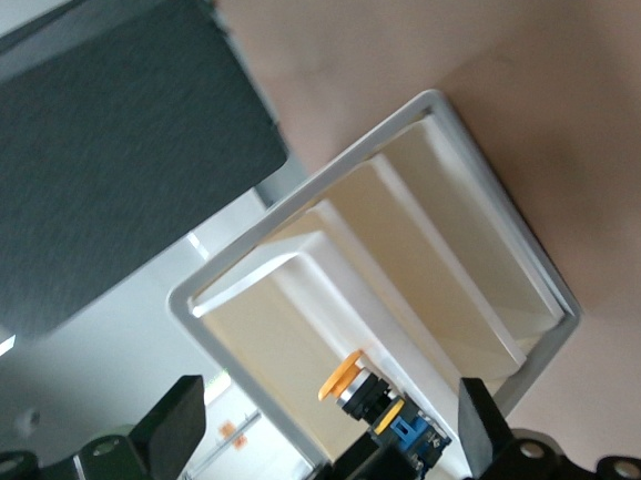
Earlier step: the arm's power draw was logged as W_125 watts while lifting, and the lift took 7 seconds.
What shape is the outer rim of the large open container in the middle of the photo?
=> Rectangular with rounded corners
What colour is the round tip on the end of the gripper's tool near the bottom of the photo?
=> The round tip is orange.
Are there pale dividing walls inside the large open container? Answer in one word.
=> Yes
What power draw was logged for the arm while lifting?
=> The logged power draw was W_125 watts.
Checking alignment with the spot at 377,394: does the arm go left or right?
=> right
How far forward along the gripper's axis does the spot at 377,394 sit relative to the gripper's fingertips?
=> 9.2 cm
